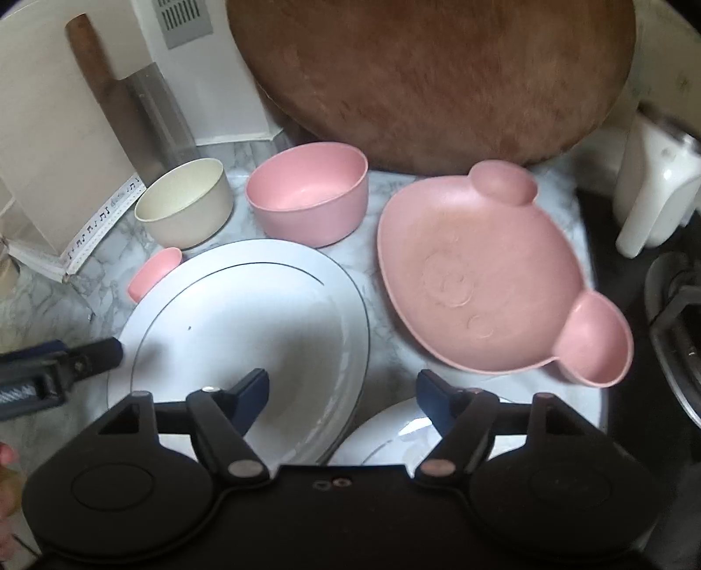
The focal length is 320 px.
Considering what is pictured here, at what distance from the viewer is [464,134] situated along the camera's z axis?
0.928 feet

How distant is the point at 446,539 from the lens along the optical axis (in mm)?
39

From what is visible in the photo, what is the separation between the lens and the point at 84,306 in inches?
12.10

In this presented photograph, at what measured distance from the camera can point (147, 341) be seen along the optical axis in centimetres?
24.0

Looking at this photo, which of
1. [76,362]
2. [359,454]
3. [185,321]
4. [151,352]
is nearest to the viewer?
[76,362]

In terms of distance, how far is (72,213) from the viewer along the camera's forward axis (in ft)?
0.851

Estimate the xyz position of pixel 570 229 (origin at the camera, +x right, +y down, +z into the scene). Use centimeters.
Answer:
(23.1, -7.0, 26.8)

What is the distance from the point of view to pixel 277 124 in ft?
1.160

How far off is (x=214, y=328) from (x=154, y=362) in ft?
0.203

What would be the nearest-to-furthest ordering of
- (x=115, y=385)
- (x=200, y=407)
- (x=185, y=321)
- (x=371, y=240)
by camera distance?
(x=200, y=407), (x=115, y=385), (x=185, y=321), (x=371, y=240)

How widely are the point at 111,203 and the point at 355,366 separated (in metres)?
0.343

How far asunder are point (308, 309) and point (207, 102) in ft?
1.000

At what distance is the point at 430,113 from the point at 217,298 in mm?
264

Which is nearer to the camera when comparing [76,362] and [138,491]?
[138,491]

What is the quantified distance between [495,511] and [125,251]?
42.5 cm

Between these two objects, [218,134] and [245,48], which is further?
[218,134]

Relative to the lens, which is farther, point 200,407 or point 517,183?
point 517,183

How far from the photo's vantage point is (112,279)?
0.322 metres

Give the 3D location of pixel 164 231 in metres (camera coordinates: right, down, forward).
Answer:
(-0.185, -0.069, 0.295)

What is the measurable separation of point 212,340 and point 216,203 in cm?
14.6

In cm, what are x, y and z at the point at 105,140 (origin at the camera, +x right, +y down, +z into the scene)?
(-27.7, -18.3, 27.1)

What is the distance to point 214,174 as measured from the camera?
1.120 feet

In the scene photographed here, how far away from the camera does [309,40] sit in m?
0.232
